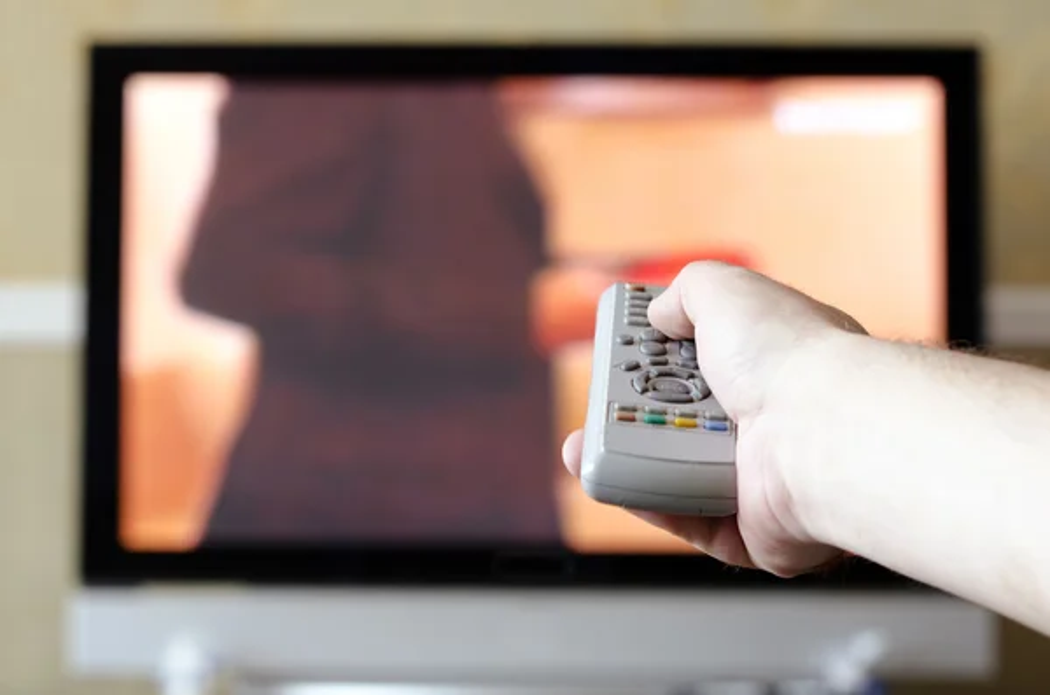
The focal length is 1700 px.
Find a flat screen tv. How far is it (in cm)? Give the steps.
Location: (469, 296)
Edges: (84, 401), (973, 163)
Size in the image = √((973 − 84)² + (401 − 163)²) = 920 px
True size ≈ 106.0 cm
Depth = focal length × true size / size in the image = 1700 × 106.0 / 920 = 195.9 cm
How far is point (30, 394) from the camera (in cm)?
212.5
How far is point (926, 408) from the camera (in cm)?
94.8
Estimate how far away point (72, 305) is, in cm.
212.3
